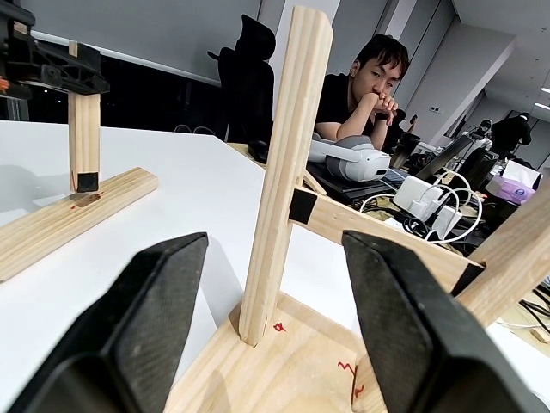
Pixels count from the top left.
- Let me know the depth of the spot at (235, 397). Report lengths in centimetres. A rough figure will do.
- 16 cm
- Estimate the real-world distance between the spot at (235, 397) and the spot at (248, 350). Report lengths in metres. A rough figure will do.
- 0.03 m
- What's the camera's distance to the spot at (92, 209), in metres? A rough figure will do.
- 0.27 m
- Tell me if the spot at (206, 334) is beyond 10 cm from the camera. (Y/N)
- Y
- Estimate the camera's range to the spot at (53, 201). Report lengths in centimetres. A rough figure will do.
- 29 cm
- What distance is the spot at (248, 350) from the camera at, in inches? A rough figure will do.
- 7 in
